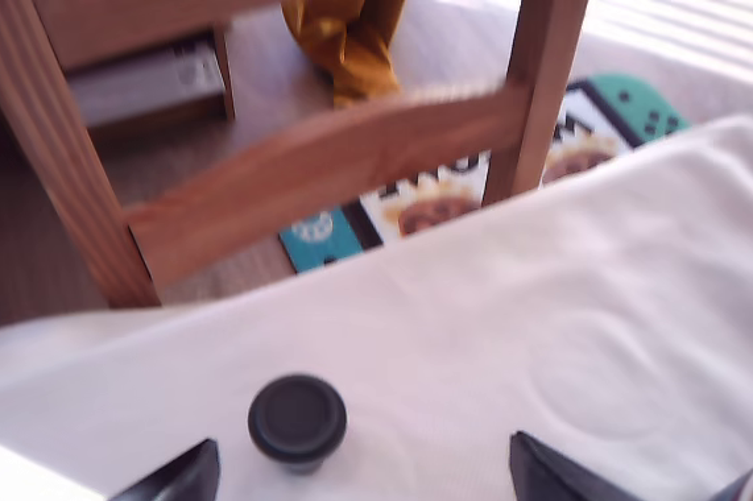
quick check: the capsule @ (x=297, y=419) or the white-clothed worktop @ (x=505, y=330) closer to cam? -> The nearer one is the capsule.
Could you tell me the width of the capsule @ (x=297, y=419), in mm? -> Somewhere near 37 millimetres.
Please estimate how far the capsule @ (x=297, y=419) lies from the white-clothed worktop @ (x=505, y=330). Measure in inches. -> Close to 4.8 inches.
